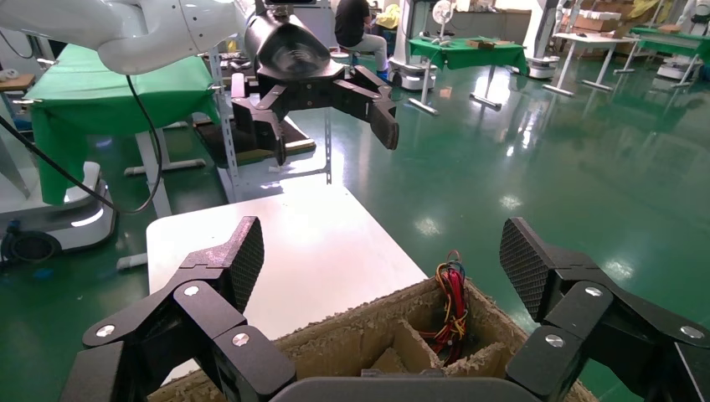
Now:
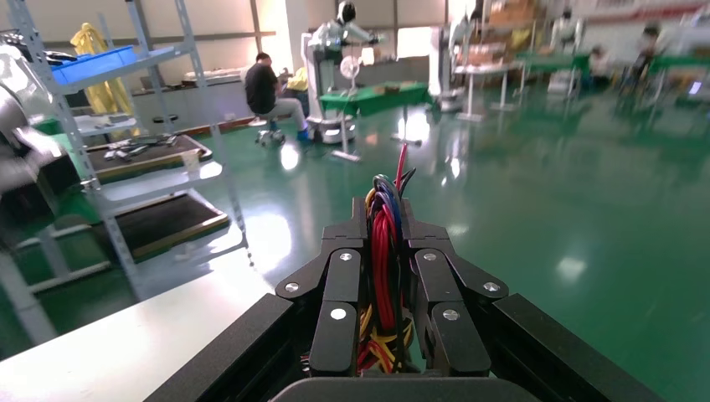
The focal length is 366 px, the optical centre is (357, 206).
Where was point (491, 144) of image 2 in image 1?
[571, 123]
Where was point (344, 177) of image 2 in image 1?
[416, 126]
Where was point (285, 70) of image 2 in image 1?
[375, 4]
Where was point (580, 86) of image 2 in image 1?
[697, 77]
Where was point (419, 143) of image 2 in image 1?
[498, 107]
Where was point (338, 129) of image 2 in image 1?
[420, 76]
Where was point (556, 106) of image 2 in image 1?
[659, 95]
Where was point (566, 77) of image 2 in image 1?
[683, 63]
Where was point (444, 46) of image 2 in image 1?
[551, 5]
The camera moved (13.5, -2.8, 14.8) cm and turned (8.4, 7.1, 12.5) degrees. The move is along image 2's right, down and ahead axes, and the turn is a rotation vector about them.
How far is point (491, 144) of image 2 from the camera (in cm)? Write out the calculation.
Match in image 1: (571, 123)
Lens distortion: small
With the camera's turn undone = (571, 123) rotated by (-8.4, -7.1, -12.5) degrees = (494, 145)
Shift in x = 494 − 491 = 3 px, too small to triangulate
Depth by eye ≈ 408.4 cm
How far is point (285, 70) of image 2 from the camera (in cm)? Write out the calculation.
Match in image 1: (375, 4)
Lens distortion: small
With the camera's turn undone = (375, 4) rotated by (-8.4, -7.1, -12.5) degrees = (294, 73)
Shift in x = 294 − 285 = 9 px, too small to triangulate
Depth by eye ≈ 586.6 cm
